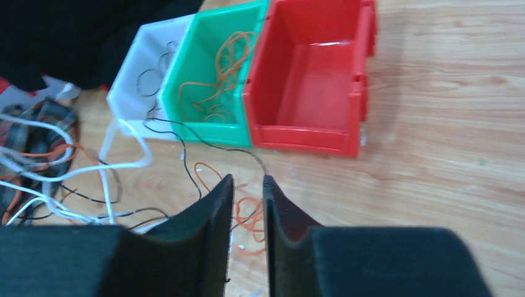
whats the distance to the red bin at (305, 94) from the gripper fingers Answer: 225 mm
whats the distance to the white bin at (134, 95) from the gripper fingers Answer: 359 mm
